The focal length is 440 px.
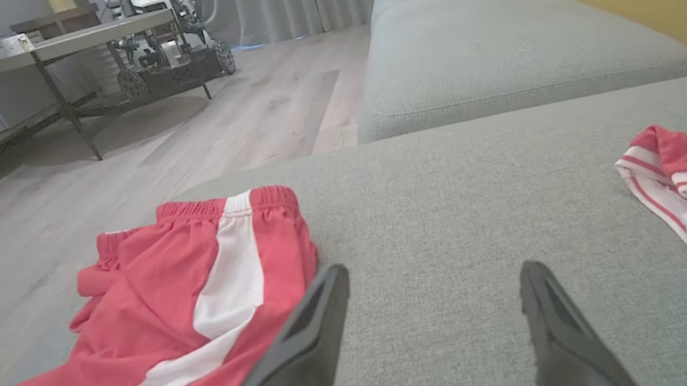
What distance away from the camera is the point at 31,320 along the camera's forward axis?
1.164 m

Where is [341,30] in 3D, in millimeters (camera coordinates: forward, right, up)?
(3561, -8, 1286)

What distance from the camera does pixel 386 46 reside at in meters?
0.985

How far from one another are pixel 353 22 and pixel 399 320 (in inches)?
147.93

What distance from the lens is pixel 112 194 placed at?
1723 mm

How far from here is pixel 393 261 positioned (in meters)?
0.292

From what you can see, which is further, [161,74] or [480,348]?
[161,74]

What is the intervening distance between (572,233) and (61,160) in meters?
2.468

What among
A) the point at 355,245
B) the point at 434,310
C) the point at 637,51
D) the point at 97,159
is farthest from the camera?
the point at 97,159

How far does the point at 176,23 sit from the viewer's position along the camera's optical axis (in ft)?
8.792

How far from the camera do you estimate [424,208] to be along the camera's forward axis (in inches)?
13.11

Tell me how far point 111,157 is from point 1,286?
0.843m

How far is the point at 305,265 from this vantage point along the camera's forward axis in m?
0.285

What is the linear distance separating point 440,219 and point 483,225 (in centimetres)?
3.4

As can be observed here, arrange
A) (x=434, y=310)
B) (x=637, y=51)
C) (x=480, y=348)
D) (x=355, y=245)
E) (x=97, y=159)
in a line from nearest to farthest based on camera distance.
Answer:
(x=480, y=348) < (x=434, y=310) < (x=355, y=245) < (x=637, y=51) < (x=97, y=159)

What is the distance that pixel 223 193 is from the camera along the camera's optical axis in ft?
1.644

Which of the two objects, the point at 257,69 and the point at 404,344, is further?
the point at 257,69

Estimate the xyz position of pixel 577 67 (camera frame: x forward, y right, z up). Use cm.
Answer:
(63.5, 36.4, 20.0)

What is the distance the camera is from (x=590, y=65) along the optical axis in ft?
2.076

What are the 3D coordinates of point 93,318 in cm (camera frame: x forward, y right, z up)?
(28.7, -14.8, -7.6)

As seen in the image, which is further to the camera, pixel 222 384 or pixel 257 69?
pixel 257 69

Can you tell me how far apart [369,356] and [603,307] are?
0.128 m

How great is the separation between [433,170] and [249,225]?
0.167m
